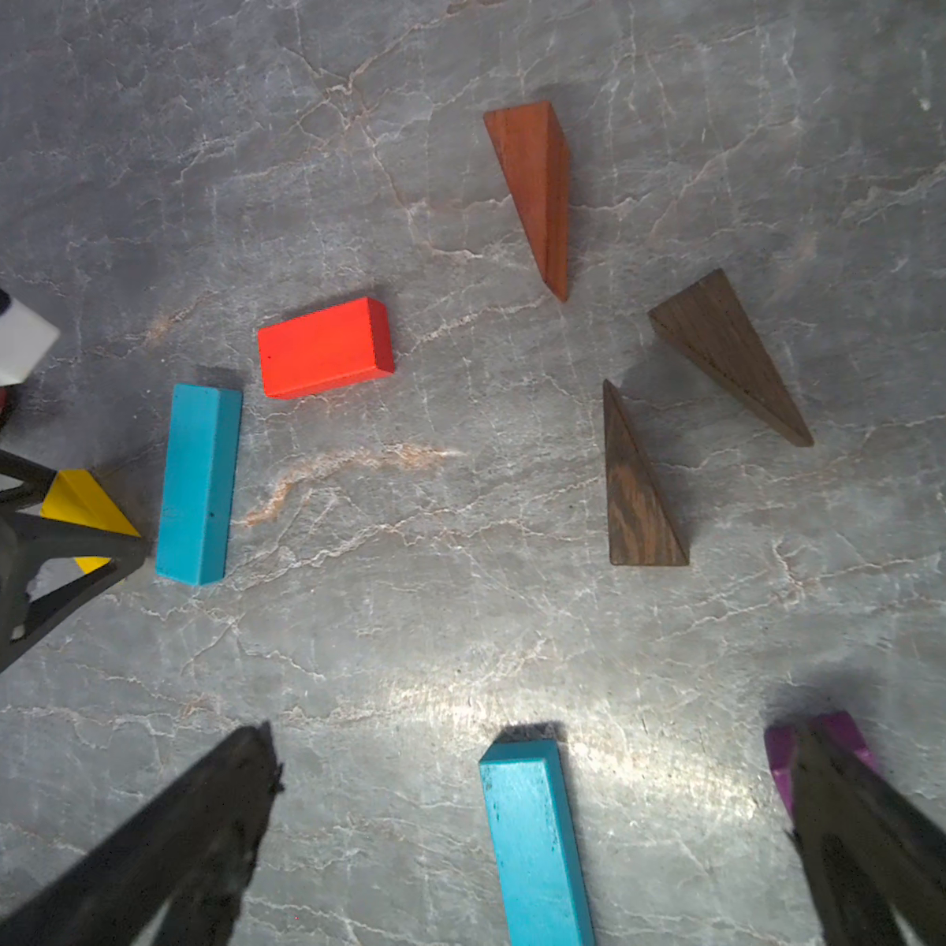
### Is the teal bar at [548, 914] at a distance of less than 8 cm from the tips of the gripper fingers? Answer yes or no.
No

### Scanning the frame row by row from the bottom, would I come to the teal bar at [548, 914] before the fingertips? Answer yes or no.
Yes.

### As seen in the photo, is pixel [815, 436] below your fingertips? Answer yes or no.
No.

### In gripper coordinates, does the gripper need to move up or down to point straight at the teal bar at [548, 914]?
It's down.

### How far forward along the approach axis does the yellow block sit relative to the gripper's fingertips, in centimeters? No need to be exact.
The yellow block: 17 cm.

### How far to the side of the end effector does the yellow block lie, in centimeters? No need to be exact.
My estimate is 24 cm left.

